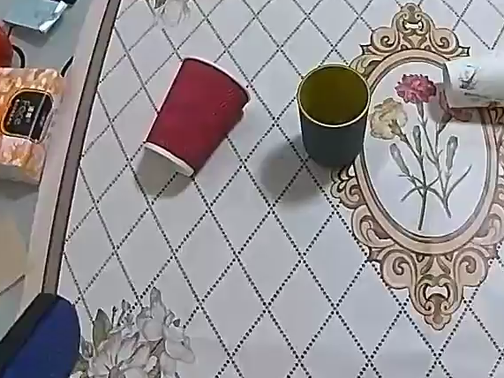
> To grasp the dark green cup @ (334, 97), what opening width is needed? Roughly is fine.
7 centimetres wide.
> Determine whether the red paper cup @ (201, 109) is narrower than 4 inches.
Yes.
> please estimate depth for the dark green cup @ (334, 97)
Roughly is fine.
Estimated at 55 centimetres.
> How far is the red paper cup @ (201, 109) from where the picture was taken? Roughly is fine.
I'd estimate 56 centimetres.
